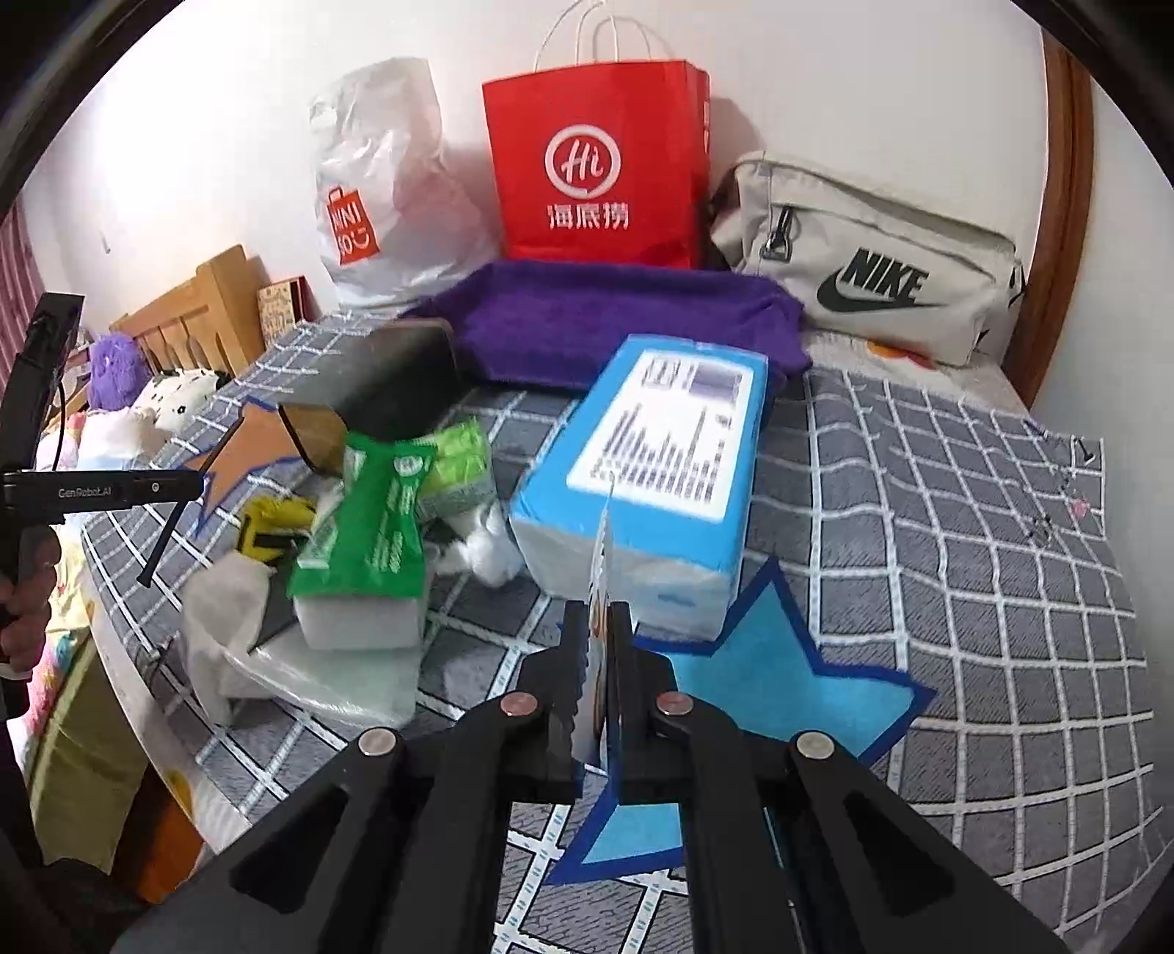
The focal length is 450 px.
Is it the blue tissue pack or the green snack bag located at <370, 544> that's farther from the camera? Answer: The blue tissue pack
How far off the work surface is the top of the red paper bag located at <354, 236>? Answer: About 6.6 inches
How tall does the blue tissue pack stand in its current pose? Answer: About 2.3 inches
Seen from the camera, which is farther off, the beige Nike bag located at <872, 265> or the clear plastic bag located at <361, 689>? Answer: The beige Nike bag
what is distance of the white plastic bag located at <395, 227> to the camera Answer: About 16.0 inches
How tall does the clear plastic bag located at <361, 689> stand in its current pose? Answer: About 1.5 inches
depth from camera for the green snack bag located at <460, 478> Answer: About 9.0 inches
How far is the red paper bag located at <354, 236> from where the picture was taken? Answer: About 16.4 inches
